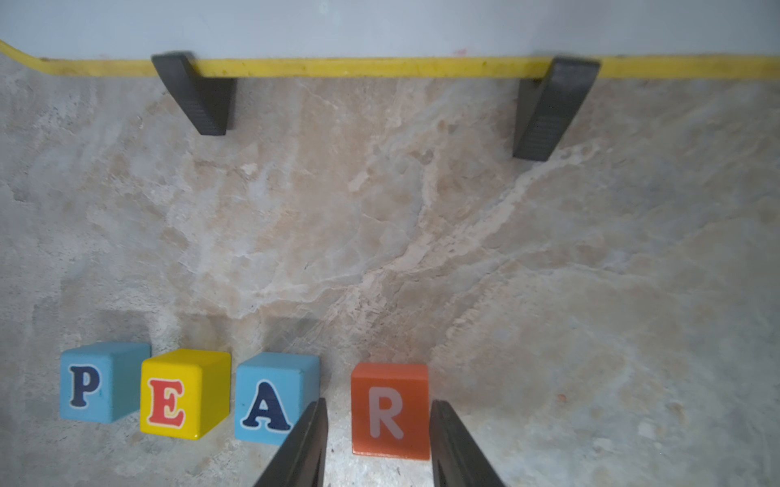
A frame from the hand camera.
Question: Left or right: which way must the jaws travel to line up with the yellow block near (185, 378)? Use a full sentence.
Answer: Relative to my fingers, the yellow block near (185, 378) is on my left.

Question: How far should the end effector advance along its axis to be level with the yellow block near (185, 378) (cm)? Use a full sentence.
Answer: In the pointing direction, the distance still to close between the jaws and the yellow block near (185, 378) is 1.9 cm.

